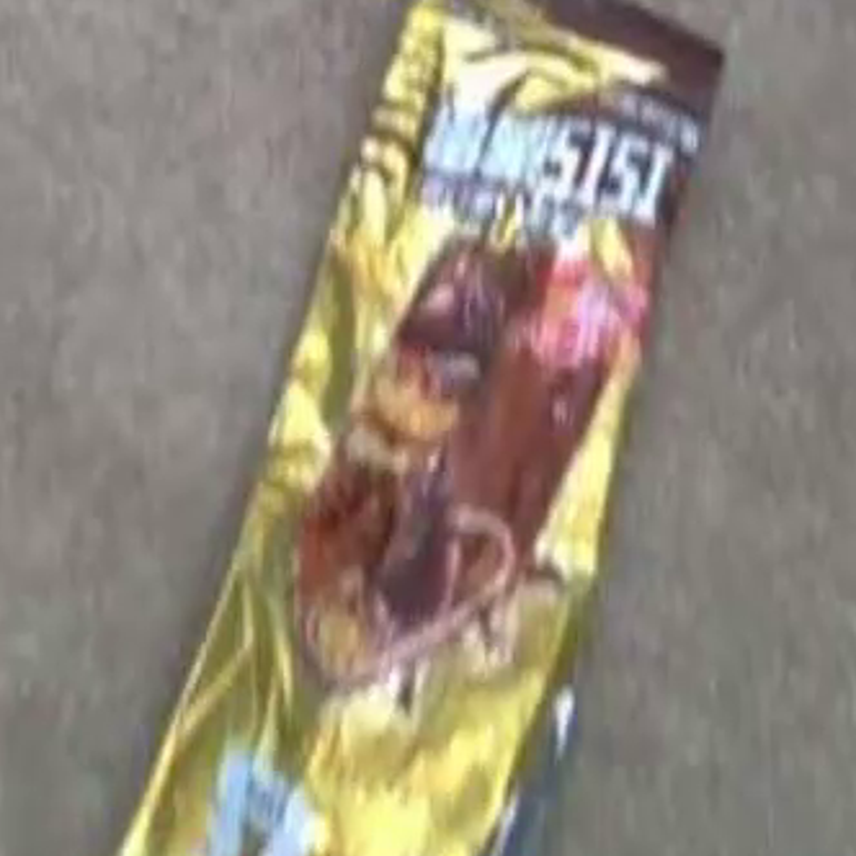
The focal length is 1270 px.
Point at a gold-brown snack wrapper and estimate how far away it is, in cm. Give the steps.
Pixel: (393, 638)
Edges: (257, 484), (591, 600)
Span in the image = sqrt((591 - 257)^2 + (600 - 484)^2) = 354 px
True span ≈ 7.0 cm
Depth = focal length * true span / span in the image = 1270 * 7.0 / 354 = 25.1 cm
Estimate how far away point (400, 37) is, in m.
0.30
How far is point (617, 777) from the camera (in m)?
0.25
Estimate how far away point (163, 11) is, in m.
0.32
